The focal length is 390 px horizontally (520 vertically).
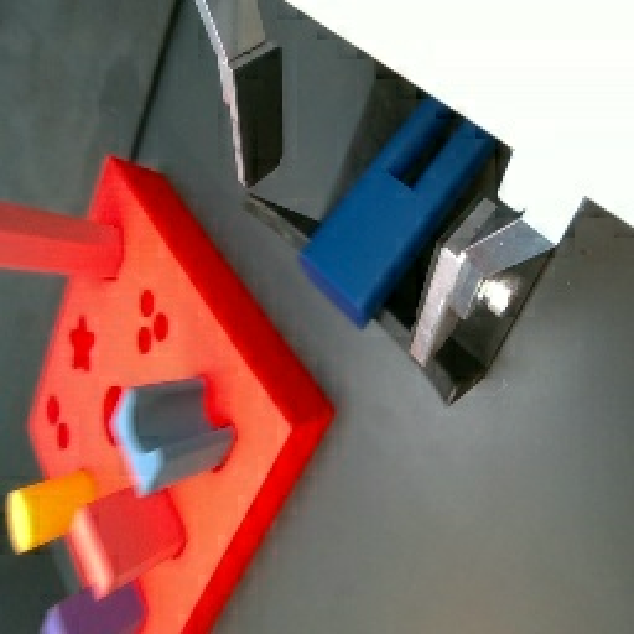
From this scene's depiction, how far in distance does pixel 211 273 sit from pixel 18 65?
8.91 inches

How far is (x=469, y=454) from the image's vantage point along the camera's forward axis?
0.674ft

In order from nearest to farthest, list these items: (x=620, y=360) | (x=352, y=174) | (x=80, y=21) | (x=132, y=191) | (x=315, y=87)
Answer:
1. (x=620, y=360)
2. (x=352, y=174)
3. (x=315, y=87)
4. (x=132, y=191)
5. (x=80, y=21)

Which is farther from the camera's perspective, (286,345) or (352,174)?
(286,345)

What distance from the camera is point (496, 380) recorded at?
0.198 m

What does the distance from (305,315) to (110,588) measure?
16.5 cm

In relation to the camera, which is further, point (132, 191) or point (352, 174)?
point (132, 191)

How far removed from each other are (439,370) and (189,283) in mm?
167

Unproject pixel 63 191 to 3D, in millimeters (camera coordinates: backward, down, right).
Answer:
(-358, -89, -230)

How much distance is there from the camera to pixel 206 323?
0.242m

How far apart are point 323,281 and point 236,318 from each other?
9.9 centimetres

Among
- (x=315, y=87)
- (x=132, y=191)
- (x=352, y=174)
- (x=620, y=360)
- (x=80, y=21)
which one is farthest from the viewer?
(x=80, y=21)

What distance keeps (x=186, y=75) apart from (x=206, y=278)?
0.507 ft

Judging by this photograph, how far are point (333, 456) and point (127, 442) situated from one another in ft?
0.399

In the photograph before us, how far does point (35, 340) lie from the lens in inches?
15.68

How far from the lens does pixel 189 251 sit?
0.275 metres

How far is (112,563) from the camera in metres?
0.216

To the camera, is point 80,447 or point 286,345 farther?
point 80,447

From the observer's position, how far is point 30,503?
0.277 meters

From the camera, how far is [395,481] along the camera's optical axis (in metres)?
0.227

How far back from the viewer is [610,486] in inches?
6.80

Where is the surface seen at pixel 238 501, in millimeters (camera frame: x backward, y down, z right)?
(-228, 80, -42)

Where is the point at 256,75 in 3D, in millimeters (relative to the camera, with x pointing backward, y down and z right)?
(-126, -60, -17)
